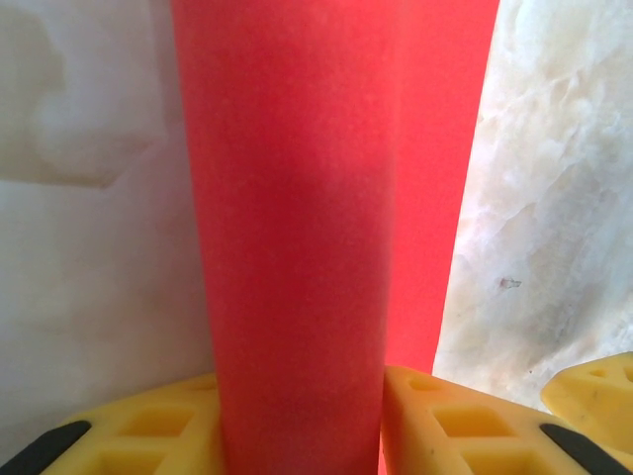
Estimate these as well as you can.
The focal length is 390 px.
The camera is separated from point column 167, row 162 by 67 millimeters.
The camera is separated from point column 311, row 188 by 54 millimeters.
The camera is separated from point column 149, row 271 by 71 millimeters.
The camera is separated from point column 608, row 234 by 184 millimeters.
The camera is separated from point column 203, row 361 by 84 millimeters.
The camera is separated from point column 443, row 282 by 121 millimeters.
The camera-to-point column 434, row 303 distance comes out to 122 millimeters.
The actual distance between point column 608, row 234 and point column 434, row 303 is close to 123 millimeters.
